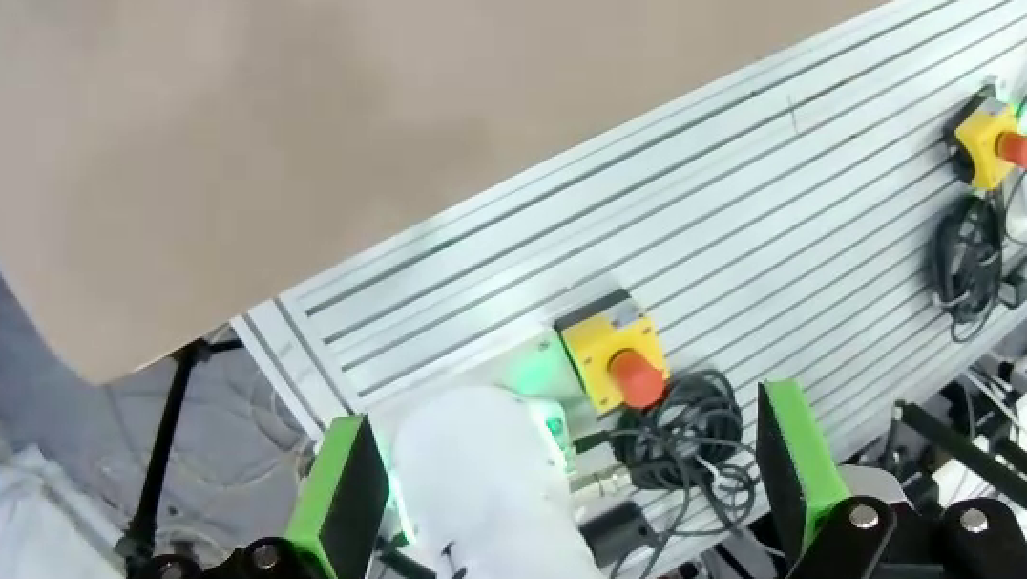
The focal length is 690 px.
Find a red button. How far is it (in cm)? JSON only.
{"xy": [642, 383], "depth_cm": 55.2}
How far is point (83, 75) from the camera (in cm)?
30.6
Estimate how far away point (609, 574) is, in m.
0.716
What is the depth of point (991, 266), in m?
0.774
